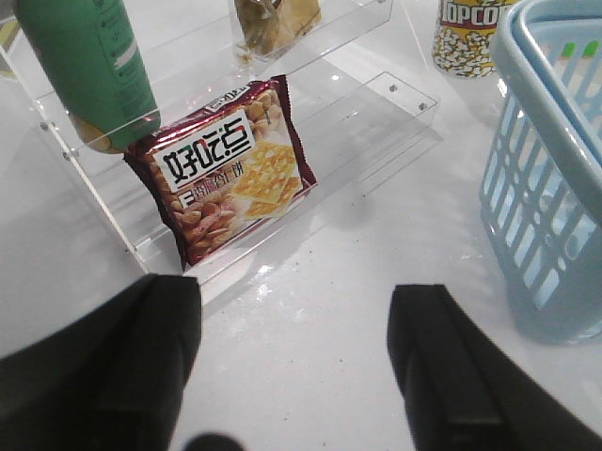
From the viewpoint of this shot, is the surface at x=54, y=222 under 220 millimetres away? no
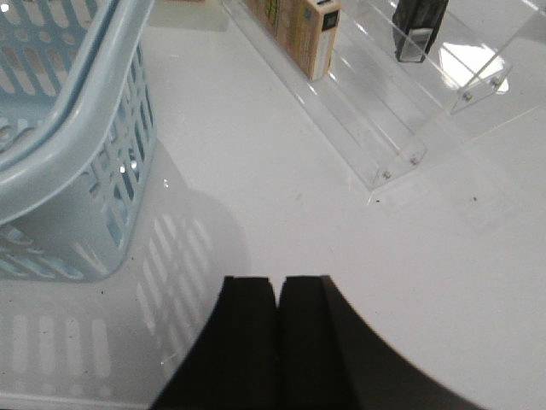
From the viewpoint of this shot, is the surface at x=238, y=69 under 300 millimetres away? no
